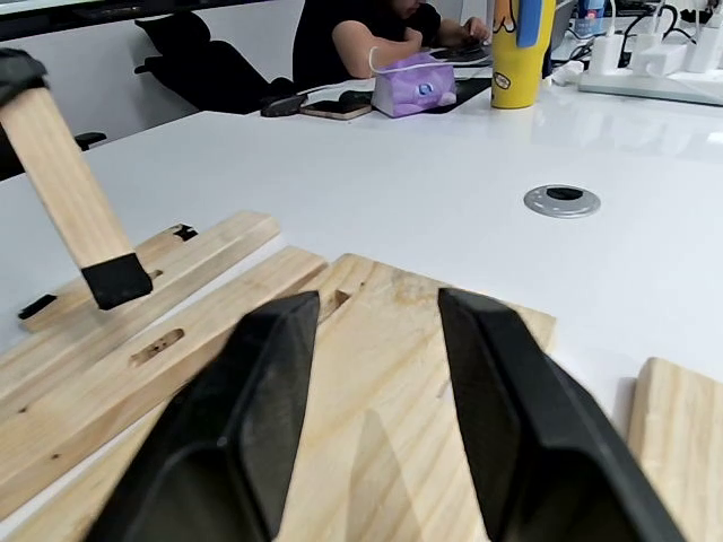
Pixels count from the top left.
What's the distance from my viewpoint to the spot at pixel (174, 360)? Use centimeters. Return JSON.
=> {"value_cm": 17.9}
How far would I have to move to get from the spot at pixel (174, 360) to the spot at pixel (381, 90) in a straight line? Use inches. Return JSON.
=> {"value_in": 22.5}
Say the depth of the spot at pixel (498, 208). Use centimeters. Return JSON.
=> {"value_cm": 30.3}
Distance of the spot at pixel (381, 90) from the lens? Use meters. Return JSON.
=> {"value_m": 0.592}
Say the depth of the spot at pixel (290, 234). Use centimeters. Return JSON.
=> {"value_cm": 30.8}
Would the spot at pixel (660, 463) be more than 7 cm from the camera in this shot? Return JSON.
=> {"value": true}
